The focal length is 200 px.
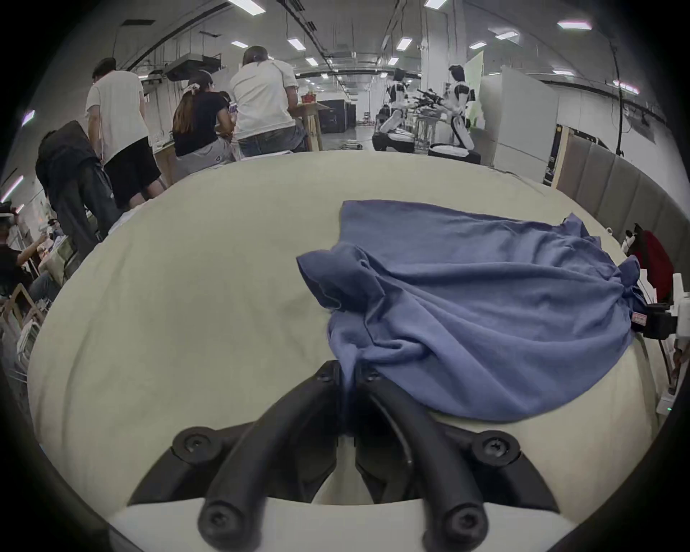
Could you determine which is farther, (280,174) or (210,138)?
(210,138)

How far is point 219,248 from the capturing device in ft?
0.776

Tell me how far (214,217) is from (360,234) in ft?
0.905

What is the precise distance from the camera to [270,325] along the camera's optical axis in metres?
0.153

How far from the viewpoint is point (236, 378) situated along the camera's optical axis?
11.9cm

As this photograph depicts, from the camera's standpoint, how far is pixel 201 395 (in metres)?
0.106

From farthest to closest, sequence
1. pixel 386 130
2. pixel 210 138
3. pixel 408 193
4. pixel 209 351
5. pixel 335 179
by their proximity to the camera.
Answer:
1. pixel 386 130
2. pixel 210 138
3. pixel 335 179
4. pixel 408 193
5. pixel 209 351

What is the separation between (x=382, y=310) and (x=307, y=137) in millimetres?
1608

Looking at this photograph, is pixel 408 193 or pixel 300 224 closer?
pixel 300 224

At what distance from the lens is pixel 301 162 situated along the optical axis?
1.941 ft

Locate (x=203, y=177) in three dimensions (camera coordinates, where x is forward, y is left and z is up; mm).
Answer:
(633, 574, 400)

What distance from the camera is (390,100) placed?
2.424m

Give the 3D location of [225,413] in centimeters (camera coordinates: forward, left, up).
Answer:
(10.0, 7.9, -9.0)

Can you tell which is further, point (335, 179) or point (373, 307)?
point (335, 179)

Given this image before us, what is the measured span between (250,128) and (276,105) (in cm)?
18.8

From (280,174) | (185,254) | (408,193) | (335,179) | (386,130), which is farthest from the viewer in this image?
(386,130)

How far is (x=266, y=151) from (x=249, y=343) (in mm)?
1194

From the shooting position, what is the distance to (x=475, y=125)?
210.9cm

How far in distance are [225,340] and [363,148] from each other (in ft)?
13.561

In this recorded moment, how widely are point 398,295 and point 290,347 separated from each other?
0.092 m

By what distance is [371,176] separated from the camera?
43.6 centimetres

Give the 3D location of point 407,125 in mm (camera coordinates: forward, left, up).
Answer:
(2884, -1093, 2678)

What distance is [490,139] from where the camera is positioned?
2000mm
